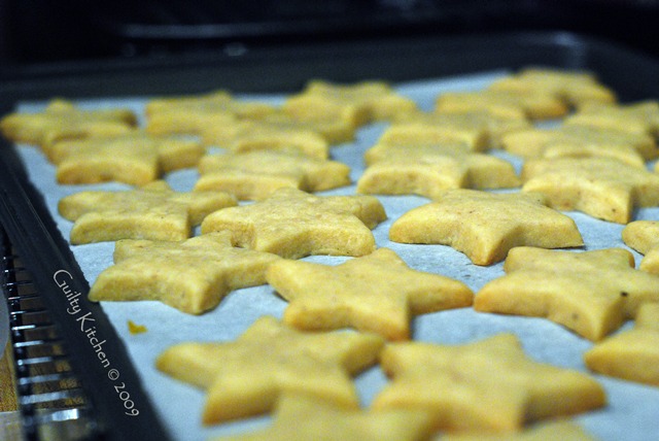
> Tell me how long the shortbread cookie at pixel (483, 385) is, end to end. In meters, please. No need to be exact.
Roughly 0.06 m at its longest.
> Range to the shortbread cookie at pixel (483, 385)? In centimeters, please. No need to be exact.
It's 37 cm away.
